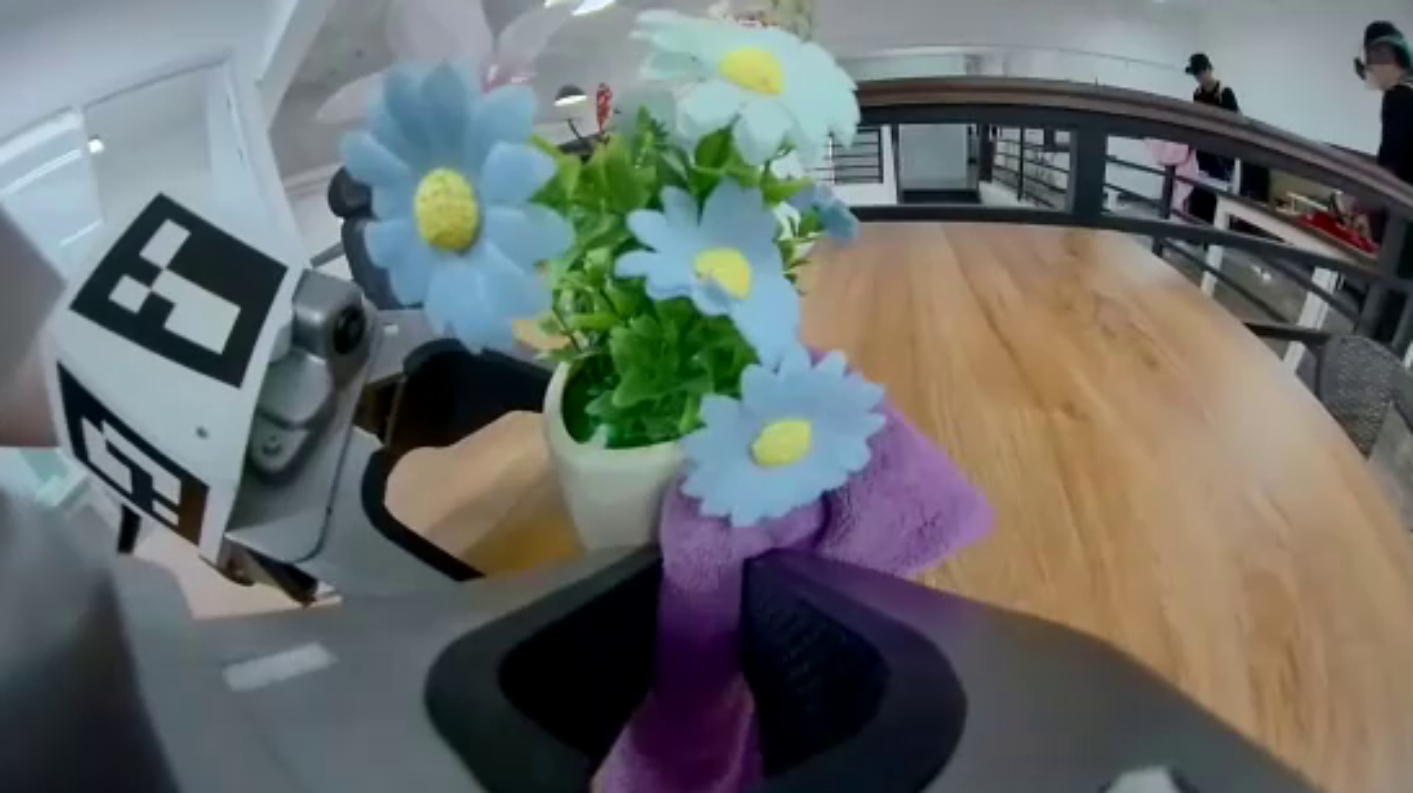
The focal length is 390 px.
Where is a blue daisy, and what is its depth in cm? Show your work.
Position in the image: (716, 259)
Edges: (644, 209), (796, 297)
Size in the image = √((796 − 644)² + (297 − 209)²) = 176 px
True size ≈ 4.2 cm
Distance from the camera = focal length × true size ÷ size in the image = 390 × 4.2 ÷ 176 = 9.3 cm
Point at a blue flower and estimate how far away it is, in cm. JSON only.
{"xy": [781, 445], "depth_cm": 9.4}
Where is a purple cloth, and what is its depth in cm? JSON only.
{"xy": [931, 507], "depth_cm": 9.1}
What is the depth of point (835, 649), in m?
0.06
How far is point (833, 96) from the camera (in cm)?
8.1
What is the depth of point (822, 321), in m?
0.33
